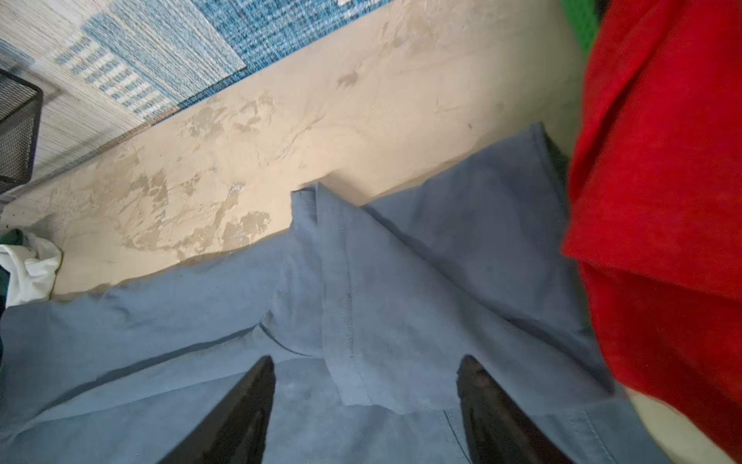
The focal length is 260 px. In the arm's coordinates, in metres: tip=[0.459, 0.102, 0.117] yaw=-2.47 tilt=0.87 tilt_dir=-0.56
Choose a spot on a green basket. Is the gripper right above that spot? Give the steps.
Green basket: at (583, 20)
Spot straight below the gripper: (413, 354)
Offset right in the image ≈ 0.129 m
Offset up in the image ≈ 0.188 m
Image right, in the arm's axes = (cos(yaw), sin(yaw)) = (cos(-2.47), sin(-2.47)) = (-0.783, -0.622)
Image up, in the arm's axes = (-sin(yaw), cos(yaw)) = (0.622, -0.783)
Move = offset right × image right + offset up × image up = 0.129 × (-0.783, -0.622) + 0.188 × (0.622, -0.783) = (0.016, -0.227) m
New position = tip + move = (0.459, 0.102) + (0.016, -0.227) = (0.475, -0.125) m
Distance to move = √(0.016² + (-0.227)²) = 0.228 m
Lined up (within 0.02 m)? 0.228 ≥ 0.02, so no
